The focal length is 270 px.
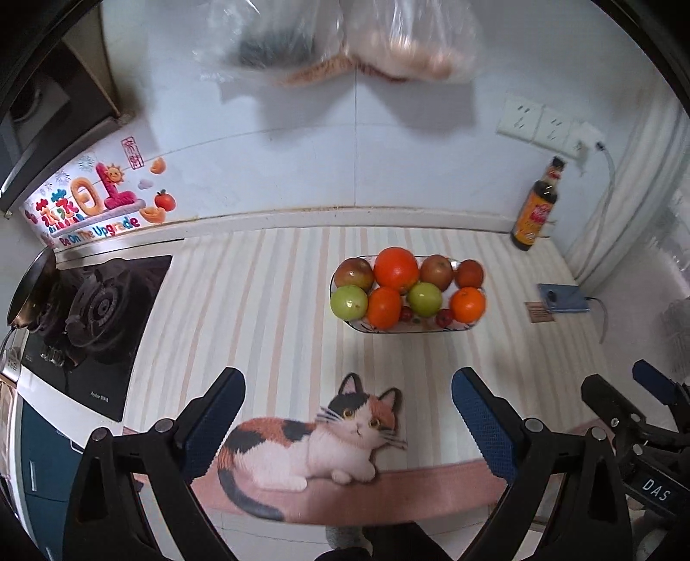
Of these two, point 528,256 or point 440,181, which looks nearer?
point 440,181

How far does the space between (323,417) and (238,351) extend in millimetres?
175

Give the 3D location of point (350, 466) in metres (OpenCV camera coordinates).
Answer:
(0.006, 0.236, 0.306)

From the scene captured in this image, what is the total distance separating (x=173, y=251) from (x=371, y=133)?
521mm

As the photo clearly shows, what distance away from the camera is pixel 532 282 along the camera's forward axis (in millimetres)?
479

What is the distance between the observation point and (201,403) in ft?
0.264

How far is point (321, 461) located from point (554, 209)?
2.457 feet

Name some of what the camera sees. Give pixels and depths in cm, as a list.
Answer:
- worktop [259, 311]: 44.9 cm
- cat mat [311, 440]: 32.7 cm
- fruit [425, 300]: 39.1 cm

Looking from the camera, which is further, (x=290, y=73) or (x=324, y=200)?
(x=324, y=200)

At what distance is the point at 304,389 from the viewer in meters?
0.371

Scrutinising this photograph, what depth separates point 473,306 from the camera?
383 mm

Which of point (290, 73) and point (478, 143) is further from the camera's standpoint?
point (478, 143)

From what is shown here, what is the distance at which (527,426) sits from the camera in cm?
6.5

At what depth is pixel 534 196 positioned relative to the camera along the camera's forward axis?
1.415ft

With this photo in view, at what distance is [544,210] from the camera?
427 millimetres

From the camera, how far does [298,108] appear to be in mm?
354

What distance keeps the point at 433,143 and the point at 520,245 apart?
0.324 m

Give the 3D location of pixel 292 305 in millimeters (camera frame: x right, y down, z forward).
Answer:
(-95, 22, 455)
